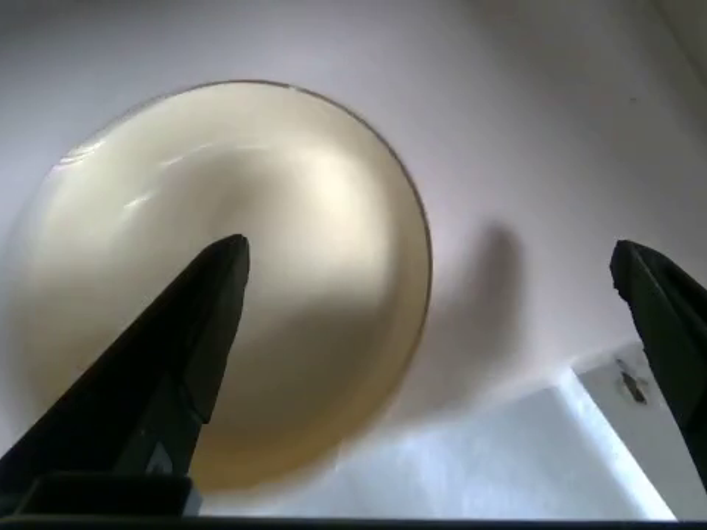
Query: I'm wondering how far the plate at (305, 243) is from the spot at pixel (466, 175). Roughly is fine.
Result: about 3 inches
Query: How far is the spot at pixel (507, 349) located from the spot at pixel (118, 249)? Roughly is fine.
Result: about 6 inches
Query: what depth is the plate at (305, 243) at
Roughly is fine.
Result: about 7 inches
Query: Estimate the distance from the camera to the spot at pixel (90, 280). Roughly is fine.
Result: about 7 inches
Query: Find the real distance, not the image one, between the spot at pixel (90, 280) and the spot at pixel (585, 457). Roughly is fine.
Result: about 19 inches
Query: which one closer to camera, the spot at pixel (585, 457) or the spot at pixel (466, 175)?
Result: the spot at pixel (466, 175)
